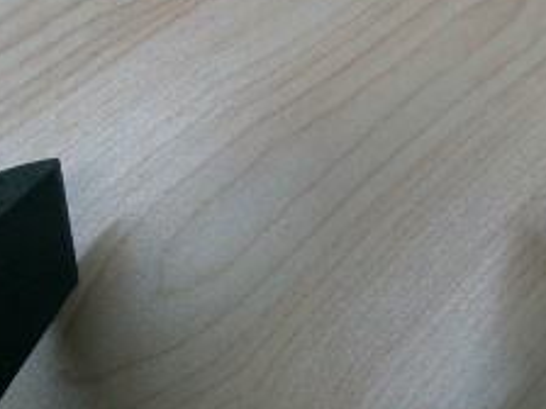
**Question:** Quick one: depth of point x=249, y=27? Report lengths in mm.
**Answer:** 117 mm.

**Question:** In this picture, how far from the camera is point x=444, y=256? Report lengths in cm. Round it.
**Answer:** 10 cm.

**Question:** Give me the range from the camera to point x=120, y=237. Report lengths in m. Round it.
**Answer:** 0.10 m.

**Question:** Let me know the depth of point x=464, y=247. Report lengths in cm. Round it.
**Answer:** 10 cm.

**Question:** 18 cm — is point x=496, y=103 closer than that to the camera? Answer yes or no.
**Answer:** Yes.

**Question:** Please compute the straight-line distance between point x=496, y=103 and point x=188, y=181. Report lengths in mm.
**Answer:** 65 mm.

